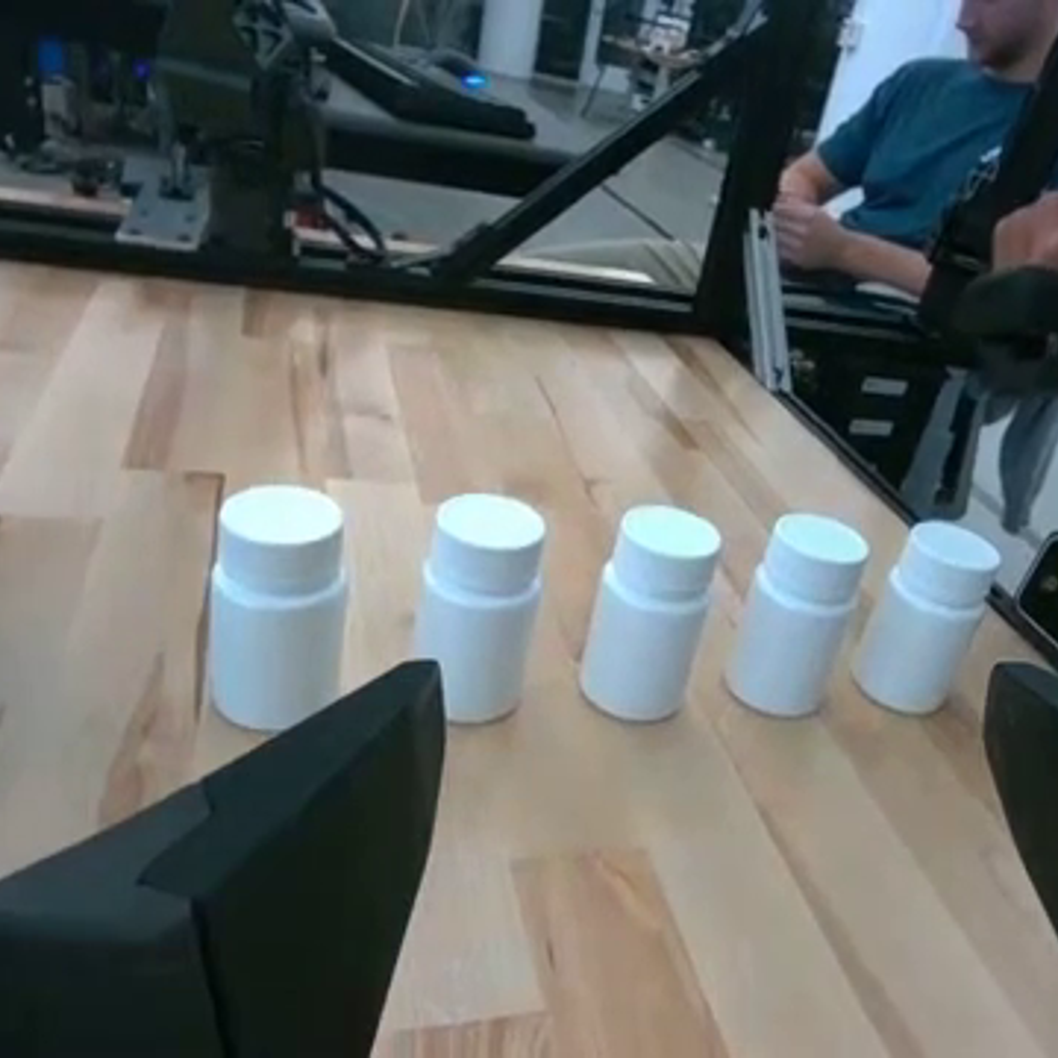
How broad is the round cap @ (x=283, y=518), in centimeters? 3.5
